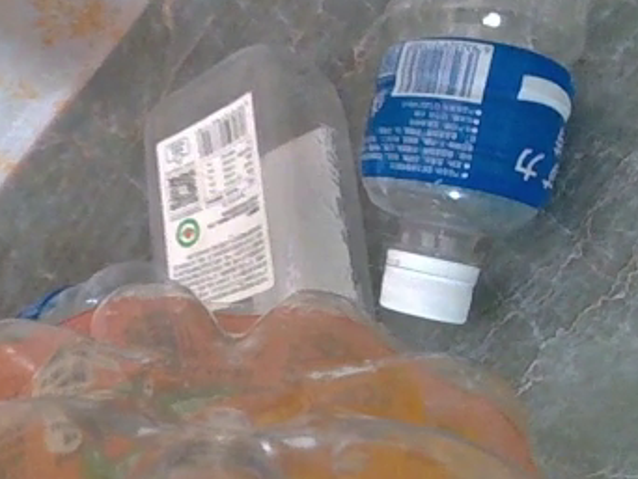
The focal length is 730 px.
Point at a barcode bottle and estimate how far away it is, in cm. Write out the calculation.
Location: (472, 103)
Endpoints: (388, 51), (570, 89)
Span in the image = sqrt((570 - 388)^2 + (89 - 51)^2) = 186 px
Actual span ≈ 5.9 cm
Depth = focal length * actual span / span in the image = 730 * 5.9 / 186 = 23.2 cm
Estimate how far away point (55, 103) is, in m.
0.517
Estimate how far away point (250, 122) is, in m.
0.300
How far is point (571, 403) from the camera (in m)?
0.241
